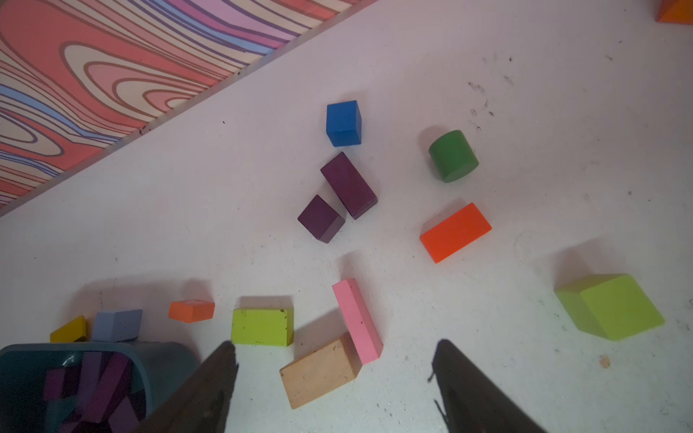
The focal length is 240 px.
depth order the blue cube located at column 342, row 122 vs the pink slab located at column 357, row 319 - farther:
the blue cube
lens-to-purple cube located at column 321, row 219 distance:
22 centimeters
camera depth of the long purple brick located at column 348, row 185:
24 centimeters
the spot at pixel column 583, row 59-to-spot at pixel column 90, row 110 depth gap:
14 centimeters
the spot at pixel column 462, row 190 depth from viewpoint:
22 centimeters
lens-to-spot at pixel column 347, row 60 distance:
29 centimeters
